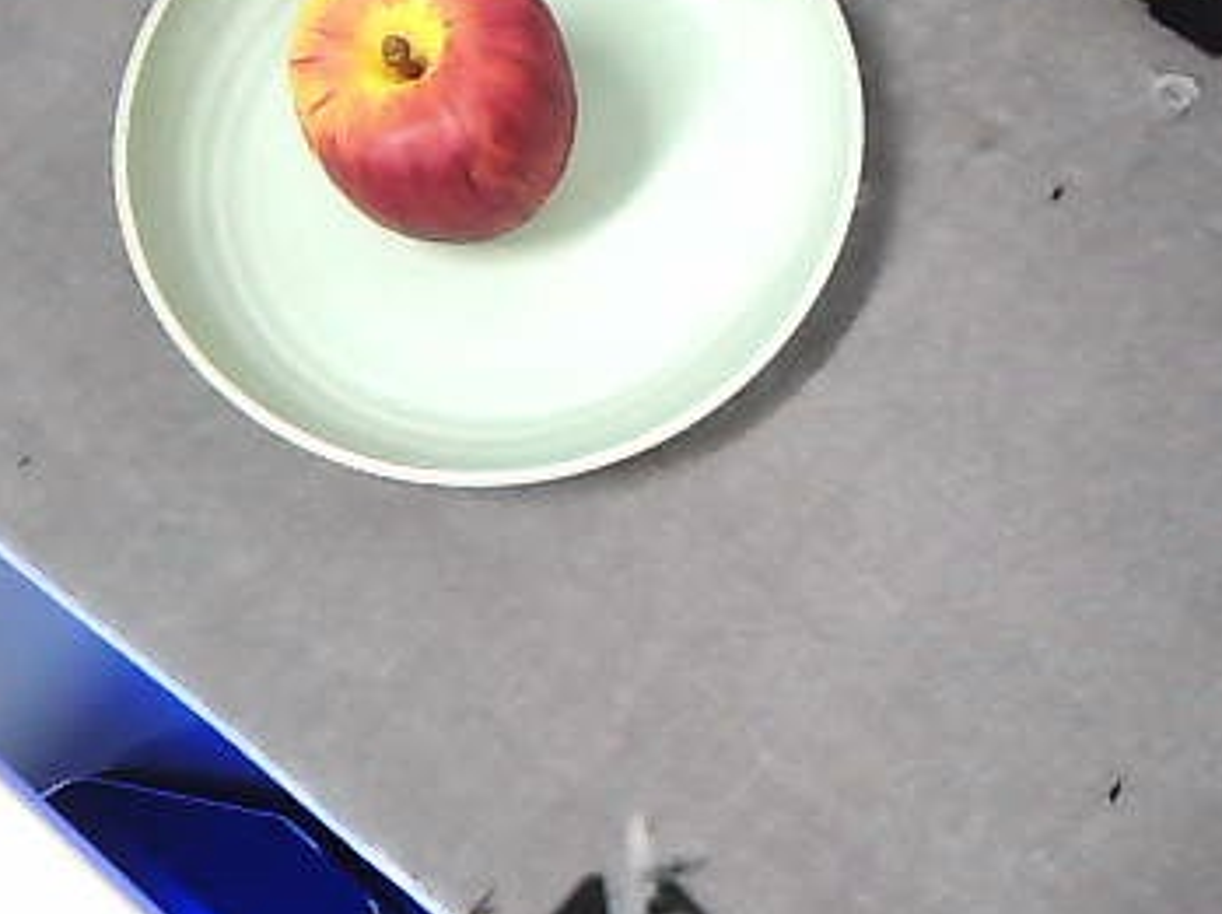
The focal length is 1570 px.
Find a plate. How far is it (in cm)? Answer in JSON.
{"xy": [554, 348], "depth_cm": 42.5}
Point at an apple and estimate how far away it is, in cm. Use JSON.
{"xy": [432, 75], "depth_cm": 37.5}
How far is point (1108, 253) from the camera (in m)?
0.43
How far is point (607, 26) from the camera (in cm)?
44.8
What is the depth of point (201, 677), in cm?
41.1
